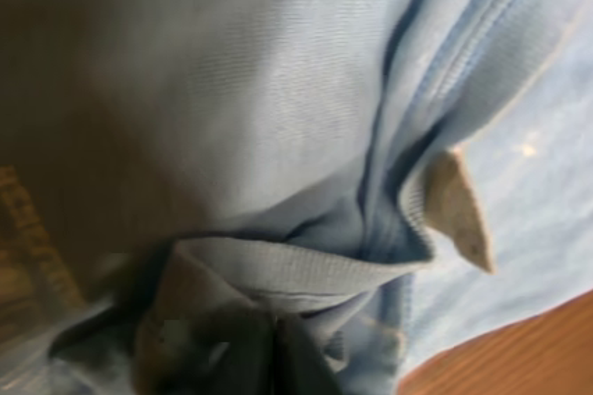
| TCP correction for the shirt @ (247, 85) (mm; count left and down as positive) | [+5, -47] |
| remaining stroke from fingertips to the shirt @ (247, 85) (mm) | 19 |
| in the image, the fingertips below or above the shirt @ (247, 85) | below |
